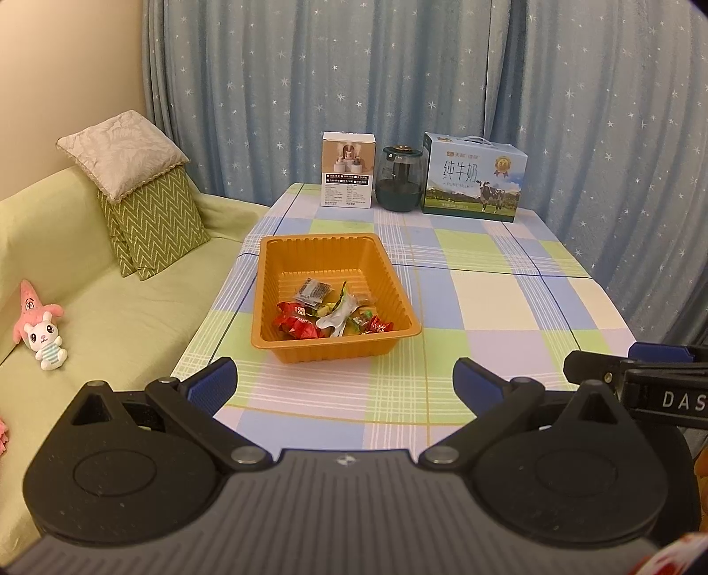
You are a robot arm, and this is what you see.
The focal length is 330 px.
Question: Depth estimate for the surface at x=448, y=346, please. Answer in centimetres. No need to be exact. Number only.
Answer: 48

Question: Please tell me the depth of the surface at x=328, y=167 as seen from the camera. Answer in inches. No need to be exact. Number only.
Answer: 32

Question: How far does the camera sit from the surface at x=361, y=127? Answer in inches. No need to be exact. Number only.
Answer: 42

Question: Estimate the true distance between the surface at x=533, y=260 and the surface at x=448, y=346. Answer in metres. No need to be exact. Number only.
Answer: 0.39

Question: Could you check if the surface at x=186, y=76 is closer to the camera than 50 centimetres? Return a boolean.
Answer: false

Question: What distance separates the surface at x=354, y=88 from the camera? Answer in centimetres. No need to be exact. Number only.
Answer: 101

